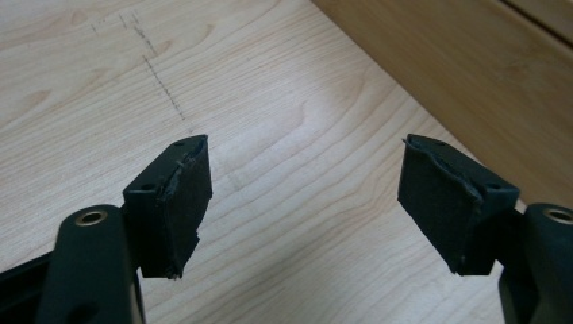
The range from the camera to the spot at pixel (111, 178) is 6.3 inches.
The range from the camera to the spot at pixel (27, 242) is 5.7 inches.
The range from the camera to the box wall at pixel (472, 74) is 6.1 inches.
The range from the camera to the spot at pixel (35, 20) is 8.3 inches.
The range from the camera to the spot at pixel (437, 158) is 3.4 inches.
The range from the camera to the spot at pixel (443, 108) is 7.1 inches.
